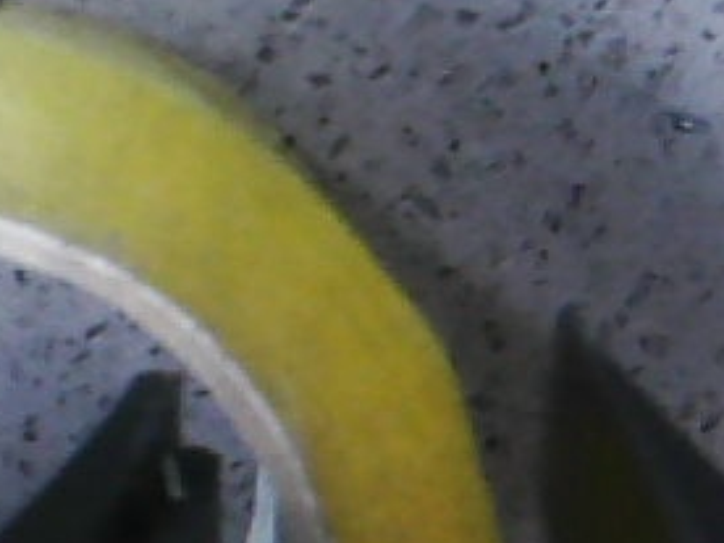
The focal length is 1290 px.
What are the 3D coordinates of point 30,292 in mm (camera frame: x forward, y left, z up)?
(152, 39, -2)

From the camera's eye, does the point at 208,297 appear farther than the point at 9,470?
No

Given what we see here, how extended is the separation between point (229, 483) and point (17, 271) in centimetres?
3.6

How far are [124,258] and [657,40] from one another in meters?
0.083

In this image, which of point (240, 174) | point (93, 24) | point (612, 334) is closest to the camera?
point (240, 174)

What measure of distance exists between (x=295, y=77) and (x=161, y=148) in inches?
1.98

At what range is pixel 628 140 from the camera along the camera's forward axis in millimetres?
162

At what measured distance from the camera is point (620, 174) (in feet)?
0.533

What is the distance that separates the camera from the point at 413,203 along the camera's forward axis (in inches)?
6.23

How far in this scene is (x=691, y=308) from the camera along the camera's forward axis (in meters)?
0.168

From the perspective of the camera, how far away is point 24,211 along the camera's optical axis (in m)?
0.102

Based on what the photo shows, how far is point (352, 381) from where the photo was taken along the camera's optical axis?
0.362ft

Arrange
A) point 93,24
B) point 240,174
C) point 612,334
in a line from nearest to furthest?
point 240,174
point 93,24
point 612,334

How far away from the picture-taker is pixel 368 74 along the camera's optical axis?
0.154m

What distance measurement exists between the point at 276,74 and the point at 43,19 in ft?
0.091

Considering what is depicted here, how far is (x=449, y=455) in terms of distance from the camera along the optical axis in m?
0.114

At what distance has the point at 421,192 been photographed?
158mm

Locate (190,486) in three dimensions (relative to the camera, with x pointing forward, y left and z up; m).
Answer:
(0.108, 0.014, -0.017)

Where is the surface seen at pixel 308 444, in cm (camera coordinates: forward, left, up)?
(11.1, 0.5, -1.4)

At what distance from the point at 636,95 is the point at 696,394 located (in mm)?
40

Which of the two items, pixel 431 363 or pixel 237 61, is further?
pixel 237 61

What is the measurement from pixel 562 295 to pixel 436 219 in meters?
0.019
